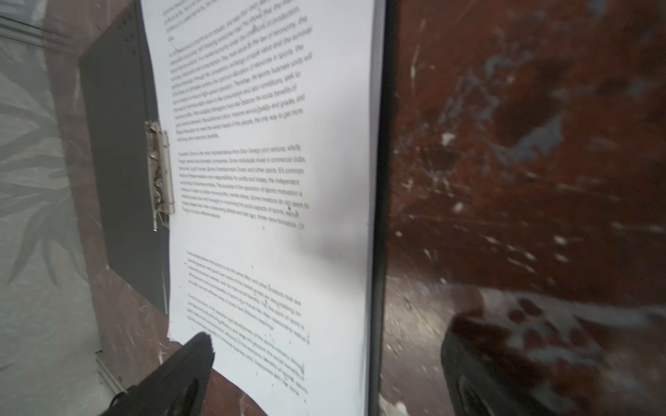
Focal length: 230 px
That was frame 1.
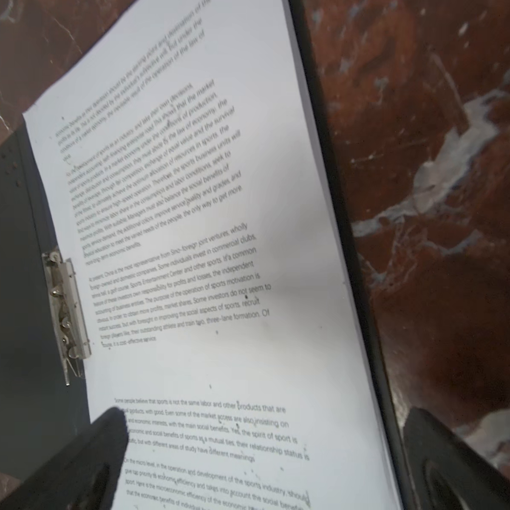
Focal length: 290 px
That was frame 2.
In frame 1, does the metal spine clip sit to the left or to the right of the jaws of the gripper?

left

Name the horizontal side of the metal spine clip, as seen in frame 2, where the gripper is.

right

